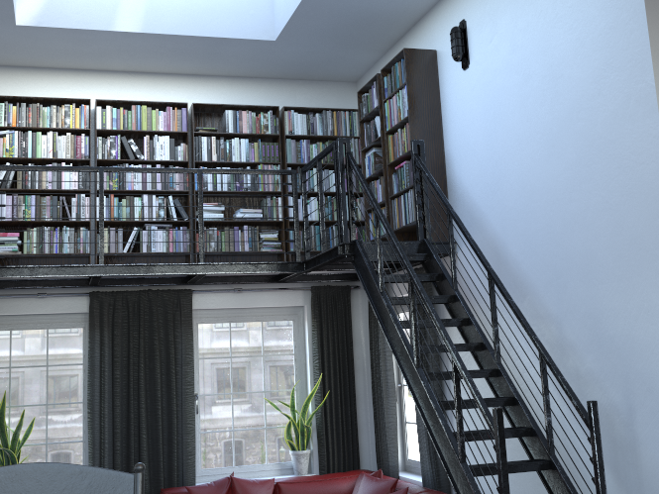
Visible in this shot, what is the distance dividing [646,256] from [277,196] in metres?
4.51

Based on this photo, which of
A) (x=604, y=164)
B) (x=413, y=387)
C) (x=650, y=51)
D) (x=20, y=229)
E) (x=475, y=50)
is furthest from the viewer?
(x=20, y=229)

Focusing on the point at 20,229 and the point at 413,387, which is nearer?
the point at 413,387

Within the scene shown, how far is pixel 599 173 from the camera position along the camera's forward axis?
5.12 meters

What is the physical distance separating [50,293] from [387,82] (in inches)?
140

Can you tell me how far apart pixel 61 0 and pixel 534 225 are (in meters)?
4.39

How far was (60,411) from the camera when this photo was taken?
801 cm

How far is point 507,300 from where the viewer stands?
557 centimetres

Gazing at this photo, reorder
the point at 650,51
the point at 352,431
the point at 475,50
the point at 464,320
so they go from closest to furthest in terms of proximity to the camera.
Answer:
the point at 650,51, the point at 464,320, the point at 475,50, the point at 352,431

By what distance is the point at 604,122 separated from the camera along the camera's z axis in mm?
5047

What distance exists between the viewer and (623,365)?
4945mm

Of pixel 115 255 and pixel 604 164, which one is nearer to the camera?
pixel 604 164

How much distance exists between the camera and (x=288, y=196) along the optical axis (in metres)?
7.82

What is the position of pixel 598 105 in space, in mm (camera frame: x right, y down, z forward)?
(1569, -828, 5107)

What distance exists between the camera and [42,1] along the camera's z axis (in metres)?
7.28

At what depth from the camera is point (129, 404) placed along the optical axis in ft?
26.0

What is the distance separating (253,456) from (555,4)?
16.7 feet

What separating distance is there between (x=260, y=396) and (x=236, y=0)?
148 inches

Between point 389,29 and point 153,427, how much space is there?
4156mm

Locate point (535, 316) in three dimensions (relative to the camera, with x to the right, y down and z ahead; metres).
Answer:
(1.36, 0.45, 5.83)

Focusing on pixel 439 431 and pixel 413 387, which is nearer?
pixel 439 431

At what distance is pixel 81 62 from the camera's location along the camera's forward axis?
8162mm

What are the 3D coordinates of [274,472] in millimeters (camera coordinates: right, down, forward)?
(-520, 2145, 8491)
